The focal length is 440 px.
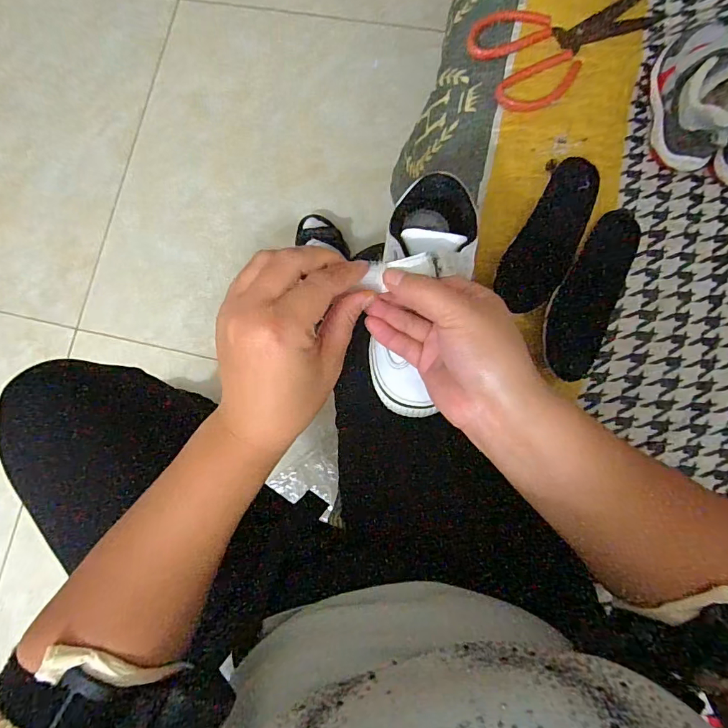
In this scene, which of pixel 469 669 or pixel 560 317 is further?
pixel 560 317

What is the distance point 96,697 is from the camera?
213 millimetres

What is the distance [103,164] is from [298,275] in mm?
960

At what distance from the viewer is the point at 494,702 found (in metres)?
0.184

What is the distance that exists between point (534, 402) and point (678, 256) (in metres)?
0.343

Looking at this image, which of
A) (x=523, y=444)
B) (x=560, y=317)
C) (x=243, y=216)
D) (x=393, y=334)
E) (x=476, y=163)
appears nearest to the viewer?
(x=523, y=444)

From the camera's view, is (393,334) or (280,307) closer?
(280,307)

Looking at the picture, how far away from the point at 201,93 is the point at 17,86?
0.436 m

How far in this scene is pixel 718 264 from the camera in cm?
45.7

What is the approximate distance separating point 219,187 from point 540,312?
74.8 cm

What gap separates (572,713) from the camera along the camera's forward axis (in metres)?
0.177

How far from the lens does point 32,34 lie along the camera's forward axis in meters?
1.001

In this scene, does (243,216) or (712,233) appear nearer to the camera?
(712,233)

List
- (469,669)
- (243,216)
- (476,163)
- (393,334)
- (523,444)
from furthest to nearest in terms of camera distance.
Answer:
(243,216) → (476,163) → (393,334) → (523,444) → (469,669)

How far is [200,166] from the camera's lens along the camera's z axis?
92.9 centimetres

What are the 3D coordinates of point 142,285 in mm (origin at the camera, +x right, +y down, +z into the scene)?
(-478, -170, 931)

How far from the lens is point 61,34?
99.4cm

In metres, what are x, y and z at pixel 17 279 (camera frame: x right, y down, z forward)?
(-0.755, -0.185, 0.929)

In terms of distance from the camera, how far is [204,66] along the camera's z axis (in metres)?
0.976

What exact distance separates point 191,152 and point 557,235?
2.677 ft

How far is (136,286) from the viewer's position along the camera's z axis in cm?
93.0

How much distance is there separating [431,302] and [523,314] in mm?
225

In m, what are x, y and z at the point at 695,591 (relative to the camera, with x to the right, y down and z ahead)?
(0.176, 0.121, 0.237)
